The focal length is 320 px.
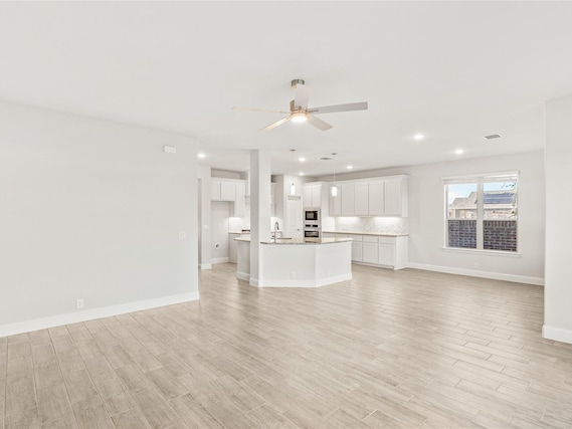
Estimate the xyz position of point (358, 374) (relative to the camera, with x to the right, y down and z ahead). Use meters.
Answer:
(0.66, 1.45, 2.93)

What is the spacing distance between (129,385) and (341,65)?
3.35 meters

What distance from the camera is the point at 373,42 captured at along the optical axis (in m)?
2.52

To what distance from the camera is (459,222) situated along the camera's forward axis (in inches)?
320

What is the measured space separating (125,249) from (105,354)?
1.70 metres

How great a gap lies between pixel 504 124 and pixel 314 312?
3953 mm

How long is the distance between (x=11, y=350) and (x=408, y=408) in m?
3.98

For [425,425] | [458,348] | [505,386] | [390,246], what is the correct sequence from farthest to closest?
[390,246] → [458,348] → [505,386] → [425,425]

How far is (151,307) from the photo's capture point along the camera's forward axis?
4.91m

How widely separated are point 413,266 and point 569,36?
709cm

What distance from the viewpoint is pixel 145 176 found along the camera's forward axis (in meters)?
4.85

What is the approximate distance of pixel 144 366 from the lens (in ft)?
10.1

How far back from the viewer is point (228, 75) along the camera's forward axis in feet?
10.1

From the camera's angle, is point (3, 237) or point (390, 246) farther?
point (390, 246)

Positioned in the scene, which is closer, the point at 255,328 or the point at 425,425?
the point at 425,425

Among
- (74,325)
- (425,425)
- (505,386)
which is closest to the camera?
(425,425)

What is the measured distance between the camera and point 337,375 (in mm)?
2909

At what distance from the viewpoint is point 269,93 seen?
3.54 meters

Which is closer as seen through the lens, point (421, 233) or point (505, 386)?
point (505, 386)

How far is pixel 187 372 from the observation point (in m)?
2.95

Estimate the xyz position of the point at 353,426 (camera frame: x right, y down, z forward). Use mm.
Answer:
(459, 1447, 2202)

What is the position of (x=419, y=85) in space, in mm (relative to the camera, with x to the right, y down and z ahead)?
(1384, -1333, 3354)

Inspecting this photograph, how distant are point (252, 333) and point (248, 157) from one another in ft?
14.5
